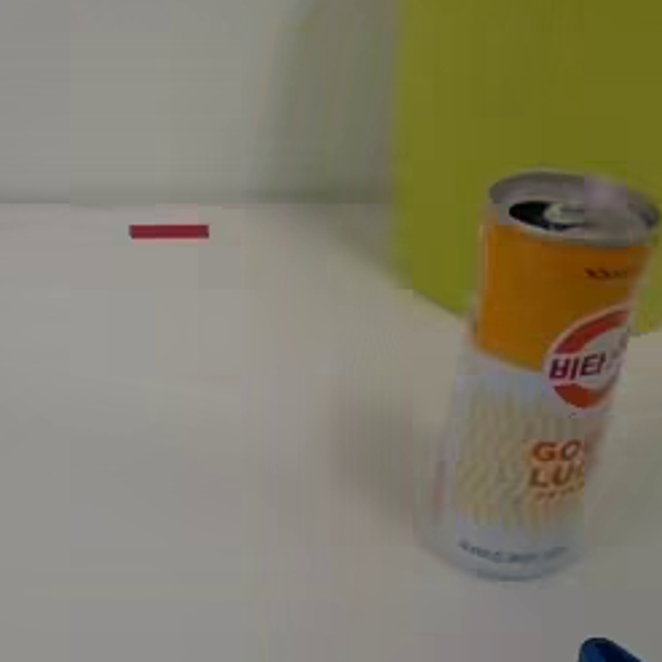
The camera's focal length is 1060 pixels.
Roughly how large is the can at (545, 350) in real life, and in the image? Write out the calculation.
True size ≈ 13.8 cm
Opposite edges: (502, 575), (580, 175)
Size in the image = √((580 − 502)² + (575 − 175)²) = 408 px
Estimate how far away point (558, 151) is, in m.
0.463
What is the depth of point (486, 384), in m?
0.337
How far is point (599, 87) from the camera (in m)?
0.442
